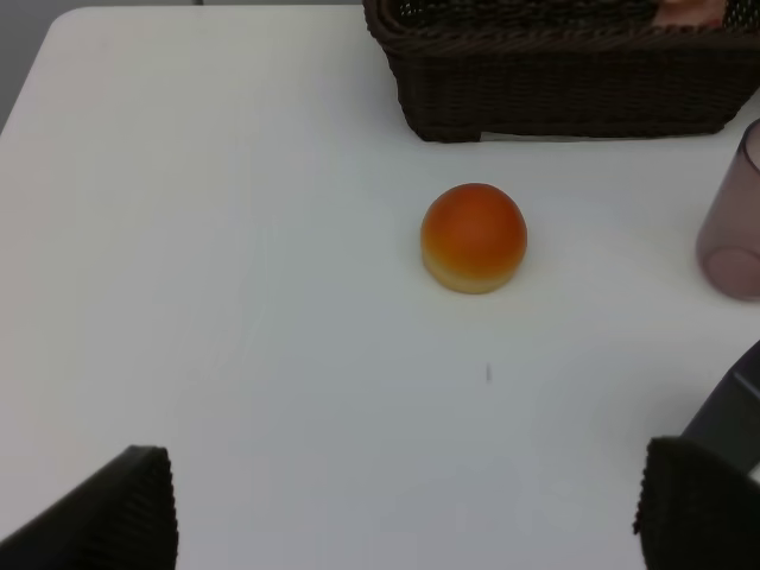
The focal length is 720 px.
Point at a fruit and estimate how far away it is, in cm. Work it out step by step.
Pixel: (474, 238)
Edges: (473, 183), (473, 293)
Size in the image = 293 - 183 = 110 px
Physical size ≈ 6.8 cm
Distance = focal length * physical size / size in the image = 720 * 6.8 / 110 = 44.5 cm
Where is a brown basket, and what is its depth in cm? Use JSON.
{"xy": [570, 95], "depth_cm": 48.3}
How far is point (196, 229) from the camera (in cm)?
48.1
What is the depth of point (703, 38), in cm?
43.2
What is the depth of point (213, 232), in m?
0.479
